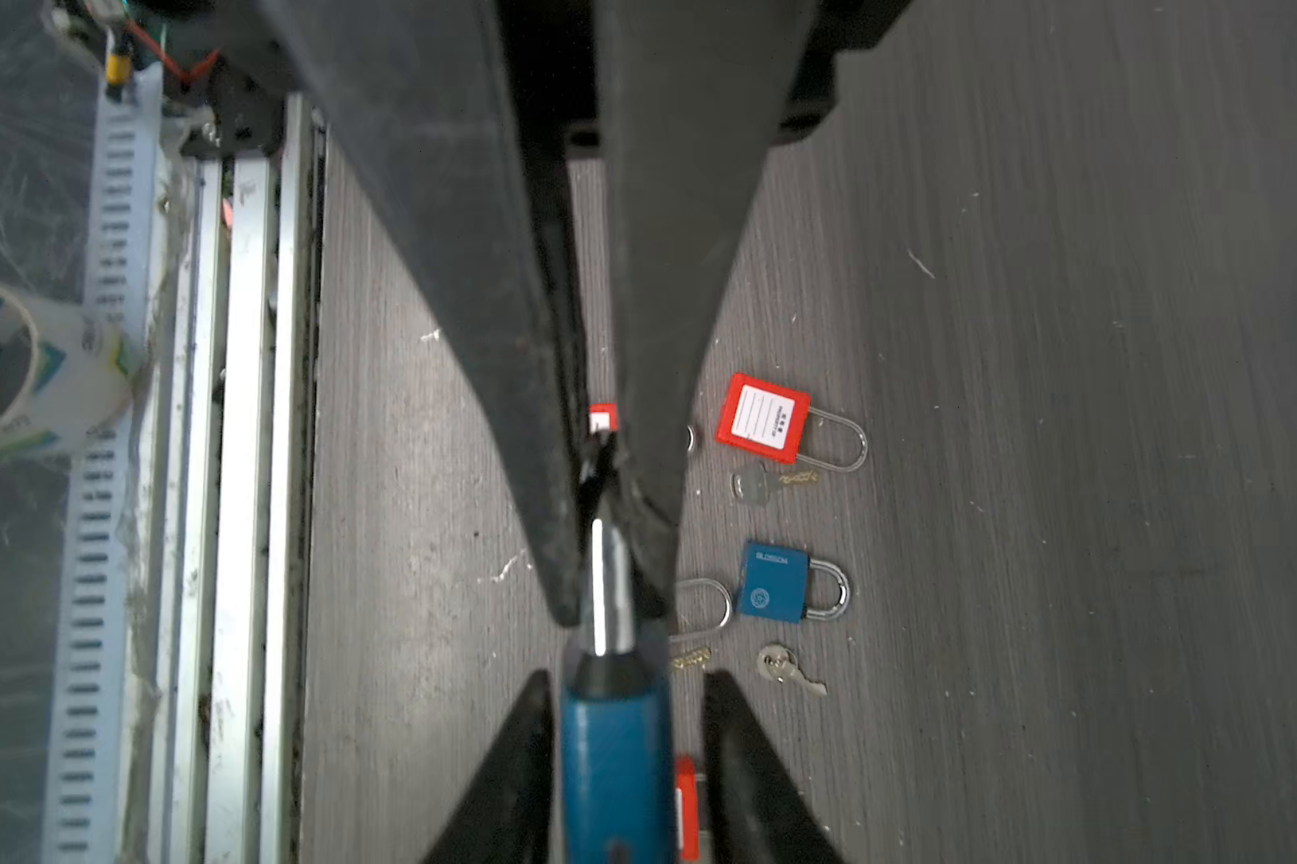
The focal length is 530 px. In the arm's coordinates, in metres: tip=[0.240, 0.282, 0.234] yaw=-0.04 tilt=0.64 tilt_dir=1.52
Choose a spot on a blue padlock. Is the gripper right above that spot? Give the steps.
Blue padlock: at (615, 761)
Going straight down, the gripper lands at: (632, 696)
Gap right in the picture ≈ -0.002 m
Gap up in the picture ≈ 0.004 m
Picture right, in the arm's axes = (cos(yaw), sin(yaw)) = (cos(-0.04), sin(-0.04)) = (0.999, -0.040)
Picture up, in the arm's axes = (-sin(yaw), cos(yaw)) = (0.040, 0.999)
Move = gap right · picture right + gap up · picture up = -0.002 · (0.999, -0.040) + 0.004 · (0.040, 0.999) = (-0.002, 0.004) m
Target = tip + move = (0.240, 0.282) + (-0.002, 0.004) = (0.238, 0.286) m
Length of the move = √((-0.002)² + 0.004²) = 0.004 m
Lined up (within 0.02 m)? 0.004 < 0.02, so yes
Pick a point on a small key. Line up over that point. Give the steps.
Small key: at (788, 666)
Going straight down, the gripper lands at: (632, 696)
Gap right in the picture ≈ 0.091 m
Gap up in the picture ≈ -0.060 m (as if seen from straight overhead; perspective puts the point's pixel above the landing spot)
Picture right, in the arm's axes = (cos(yaw), sin(yaw)) = (cos(-0.04), sin(-0.04)) = (0.999, -0.040)
Picture up, in the arm's axes = (-sin(yaw), cos(yaw)) = (0.040, 0.999)
Move = gap right · picture right + gap up · picture up = 0.091 · (0.999, -0.040) + (-0.060) · (0.040, 0.999) = (0.089, -0.064) m
Target = tip + move = (0.240, 0.282) + (0.089, -0.064) = (0.329, 0.218) m
Length of the move = √(0.089² + (-0.064)²) = 0.110 m
Already lined up (within 0.02 m)? 0.110 ≥ 0.02, so no
